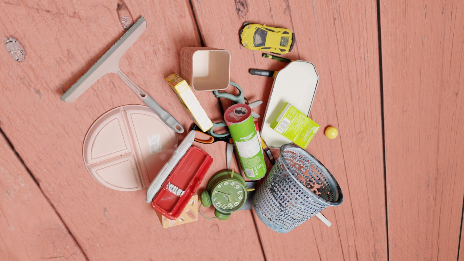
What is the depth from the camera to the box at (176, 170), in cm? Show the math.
Opposite edges: (195, 130), (147, 202)
Physical size across the line of sight ≈ 20.9 cm
Apparent size = √((195 − 147)² + (202 − 130)²) = 87 px
Focal length ≈ 330 px
Distance = focal length × physical size / apparent size = 330 × 20.9 / 87 = 79.3 cm
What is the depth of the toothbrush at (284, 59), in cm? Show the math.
Opposite edges: (262, 52), (303, 61)
Physical size across the line of sight ≈ 11.8 cm
Apparent size = √((303 − 262)² + (61 − 52)²) = 42 px
Distance = focal length × physical size / apparent size = 330 × 11.8 / 42 = 92.7 cm
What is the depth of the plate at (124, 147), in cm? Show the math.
Opposite edges: (152, 110), (98, 181)
Physical size across the line of sight ≈ 22.0 cm
Apparent size = √((152 − 98)² + (181 − 110)²) = 89 px
Distance = focal length × physical size / apparent size = 330 × 22.0 / 89 = 81.6 cm
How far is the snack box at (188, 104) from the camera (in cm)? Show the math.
Opposite edges: (171, 73), (209, 129)
Physical size across the line of sight ≈ 16.3 cm
Apparent size = √((209 − 171)² + (129 − 73)²) = 68 px
Distance = focal length × physical size / apparent size = 330 × 16.3 / 68 = 79.1 cm
